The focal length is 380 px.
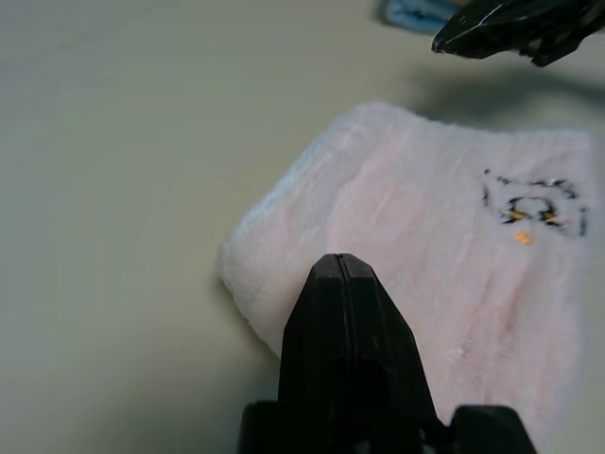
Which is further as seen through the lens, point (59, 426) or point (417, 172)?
point (417, 172)

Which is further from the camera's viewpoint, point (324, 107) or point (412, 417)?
point (324, 107)

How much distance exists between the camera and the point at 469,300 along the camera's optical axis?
15.9 centimetres

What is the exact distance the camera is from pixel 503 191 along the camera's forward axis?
19.6 cm

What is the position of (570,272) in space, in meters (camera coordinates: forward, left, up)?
(0.150, -0.108, -0.016)

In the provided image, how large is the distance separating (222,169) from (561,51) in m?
0.218

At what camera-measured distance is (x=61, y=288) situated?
0.574ft

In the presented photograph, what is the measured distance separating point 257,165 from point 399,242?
10.6cm

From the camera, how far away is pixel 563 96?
308mm

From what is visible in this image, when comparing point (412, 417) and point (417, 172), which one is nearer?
point (412, 417)

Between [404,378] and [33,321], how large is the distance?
0.159 m

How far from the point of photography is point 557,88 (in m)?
0.316

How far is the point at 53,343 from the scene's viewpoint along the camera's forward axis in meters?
0.158

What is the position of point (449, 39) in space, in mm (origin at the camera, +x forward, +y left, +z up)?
(198, -79, 103)

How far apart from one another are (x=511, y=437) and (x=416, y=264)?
9.9cm

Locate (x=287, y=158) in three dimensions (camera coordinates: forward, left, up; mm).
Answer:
(241, 9, 47)

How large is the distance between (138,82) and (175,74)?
0.030 m

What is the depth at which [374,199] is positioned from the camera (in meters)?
0.193

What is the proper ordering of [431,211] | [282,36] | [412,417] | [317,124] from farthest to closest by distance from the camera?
1. [282,36]
2. [317,124]
3. [431,211]
4. [412,417]

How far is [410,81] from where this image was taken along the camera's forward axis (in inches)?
12.34

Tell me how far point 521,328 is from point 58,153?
27.3cm

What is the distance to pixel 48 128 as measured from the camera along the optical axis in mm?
255

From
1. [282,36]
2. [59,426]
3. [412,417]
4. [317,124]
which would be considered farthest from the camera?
[282,36]
